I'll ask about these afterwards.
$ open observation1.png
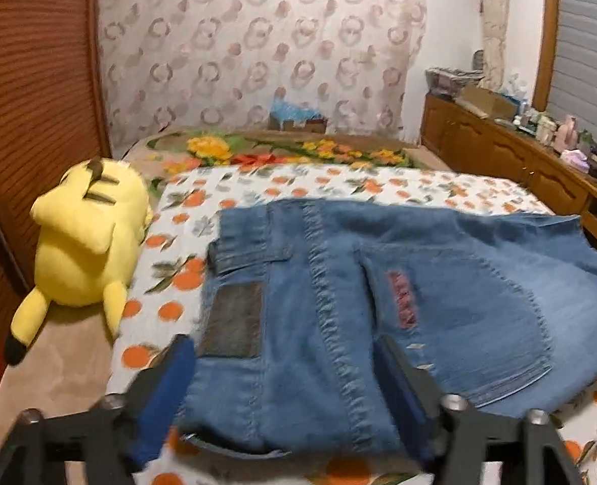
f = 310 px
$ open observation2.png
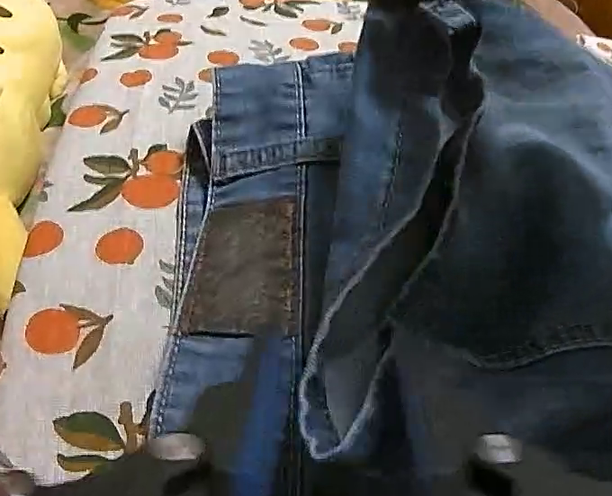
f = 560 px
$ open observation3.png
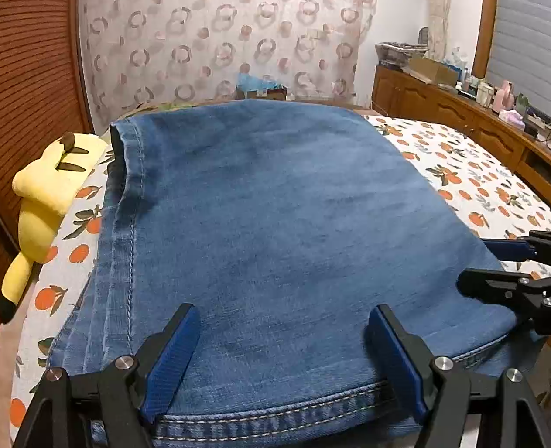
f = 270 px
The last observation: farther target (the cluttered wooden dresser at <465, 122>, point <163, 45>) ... point <163, 45>
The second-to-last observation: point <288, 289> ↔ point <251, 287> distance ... 13 millimeters
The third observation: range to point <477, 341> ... 97 millimeters
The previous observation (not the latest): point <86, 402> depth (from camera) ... 173 millimeters
